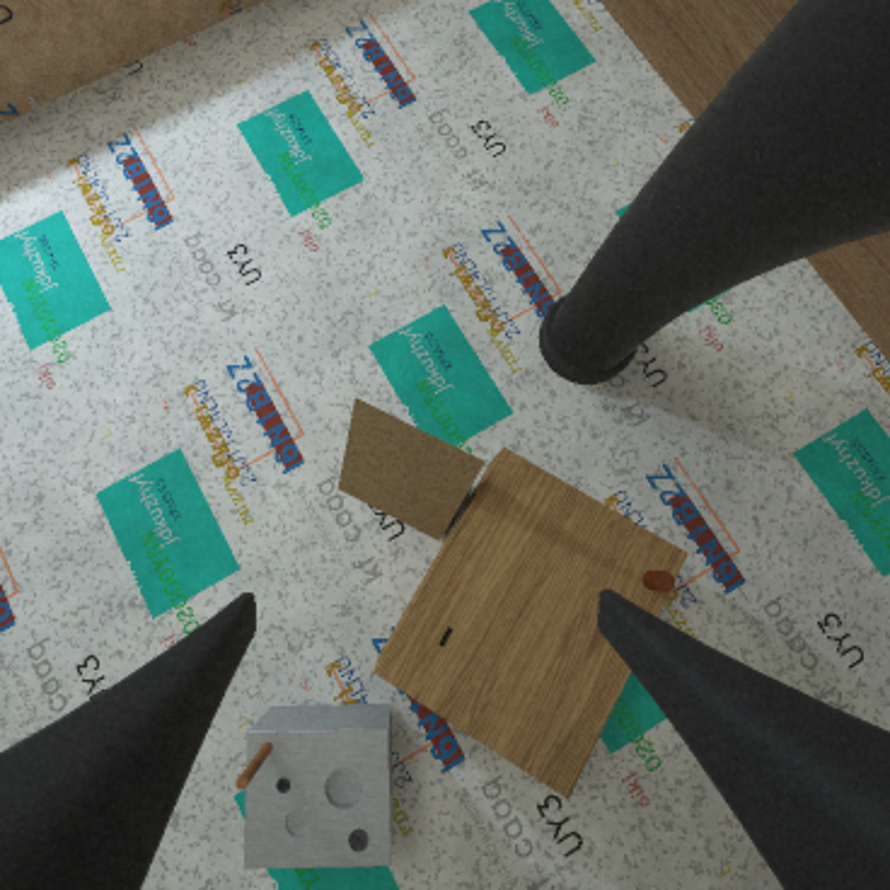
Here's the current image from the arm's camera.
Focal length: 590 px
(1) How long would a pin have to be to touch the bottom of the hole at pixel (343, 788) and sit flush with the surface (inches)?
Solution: 0.4
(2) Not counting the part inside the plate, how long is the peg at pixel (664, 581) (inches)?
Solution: 0.9
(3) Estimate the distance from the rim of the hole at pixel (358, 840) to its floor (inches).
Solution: 0.9
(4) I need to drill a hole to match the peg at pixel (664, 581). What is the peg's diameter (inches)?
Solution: 0.6
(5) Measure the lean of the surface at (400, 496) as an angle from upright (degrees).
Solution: 24
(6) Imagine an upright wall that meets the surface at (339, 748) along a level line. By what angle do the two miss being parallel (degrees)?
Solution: 90
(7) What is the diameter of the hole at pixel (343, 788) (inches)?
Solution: 1.1
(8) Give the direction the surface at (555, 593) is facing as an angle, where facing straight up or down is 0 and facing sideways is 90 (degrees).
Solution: 0
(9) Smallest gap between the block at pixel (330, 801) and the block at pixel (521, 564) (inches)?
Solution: 1.0
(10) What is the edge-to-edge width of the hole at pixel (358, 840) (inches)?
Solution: 0.6
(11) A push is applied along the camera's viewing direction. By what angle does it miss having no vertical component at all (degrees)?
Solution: 79
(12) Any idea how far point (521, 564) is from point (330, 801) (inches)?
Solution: 8.6
